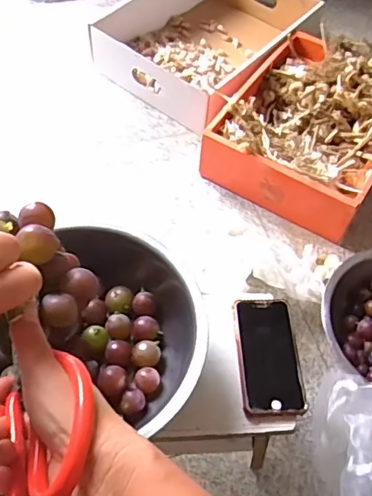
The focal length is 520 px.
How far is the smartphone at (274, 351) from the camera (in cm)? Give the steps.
Edge pixels: (262, 300), (276, 415)
True size across the view ≈ 13.2 cm
Apparent size = √((276 − 262)² + (415 − 300)²) = 116 px
Depth = focal length × true size ÷ apparent size = 520 × 13.2 ÷ 116 = 59.2 cm
